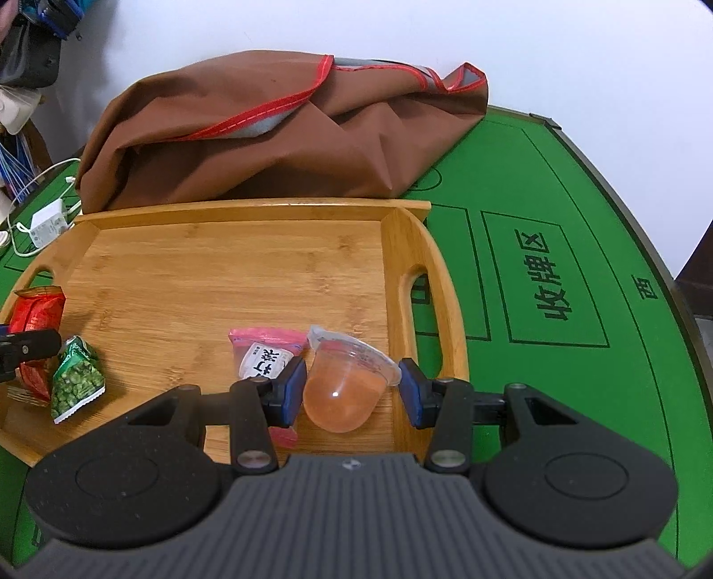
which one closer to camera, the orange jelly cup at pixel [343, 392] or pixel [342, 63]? the orange jelly cup at pixel [343, 392]
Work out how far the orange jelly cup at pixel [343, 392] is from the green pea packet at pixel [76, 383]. roughly 6.6 inches
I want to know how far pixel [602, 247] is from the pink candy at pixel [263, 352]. roughly 13.7 inches
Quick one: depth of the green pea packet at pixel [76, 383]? roughly 5.8 inches
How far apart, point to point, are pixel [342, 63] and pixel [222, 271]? roughly 13.5 inches
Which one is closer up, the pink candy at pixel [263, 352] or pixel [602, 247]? the pink candy at pixel [263, 352]
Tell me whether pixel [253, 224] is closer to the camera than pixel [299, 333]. no
